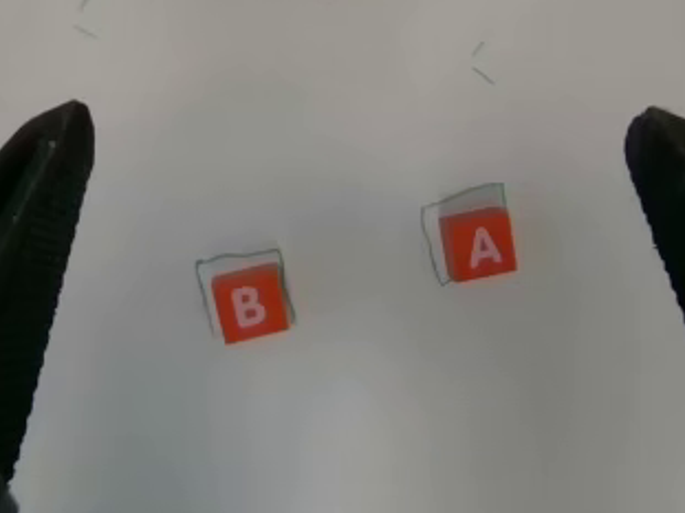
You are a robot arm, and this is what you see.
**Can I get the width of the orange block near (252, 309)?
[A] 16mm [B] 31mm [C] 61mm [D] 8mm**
[B] 31mm

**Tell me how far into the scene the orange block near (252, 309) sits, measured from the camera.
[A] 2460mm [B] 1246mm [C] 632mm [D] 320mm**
[D] 320mm

